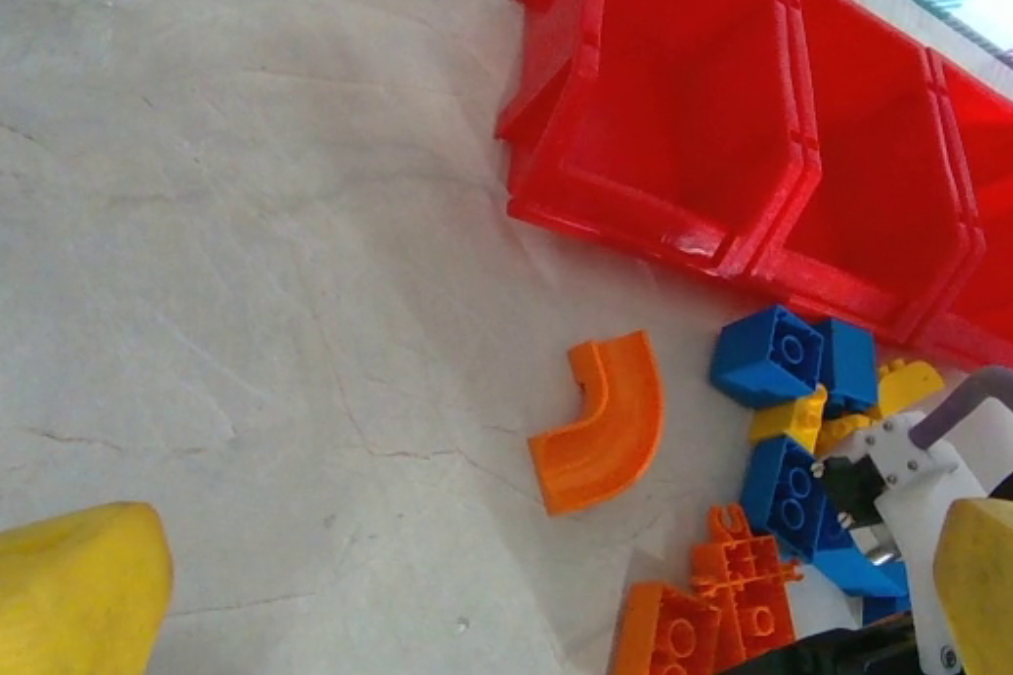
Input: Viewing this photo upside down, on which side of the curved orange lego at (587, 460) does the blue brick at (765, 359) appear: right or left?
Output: left
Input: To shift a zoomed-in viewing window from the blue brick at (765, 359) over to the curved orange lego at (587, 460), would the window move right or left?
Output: left
